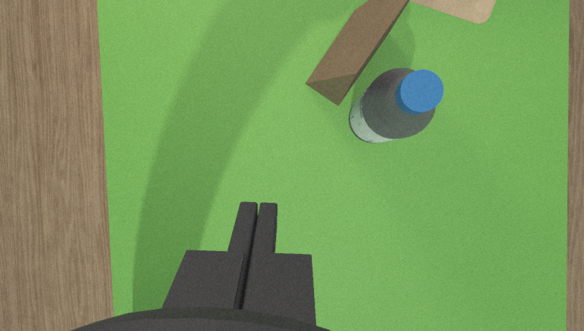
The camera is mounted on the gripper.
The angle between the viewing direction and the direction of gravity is 5°.
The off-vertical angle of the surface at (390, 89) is 30°.
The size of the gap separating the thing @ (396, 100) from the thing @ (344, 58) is 1.5 centimetres.
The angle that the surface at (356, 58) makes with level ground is 70°.
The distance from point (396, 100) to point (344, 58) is 7.9 centimetres.
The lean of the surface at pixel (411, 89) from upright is 90°.
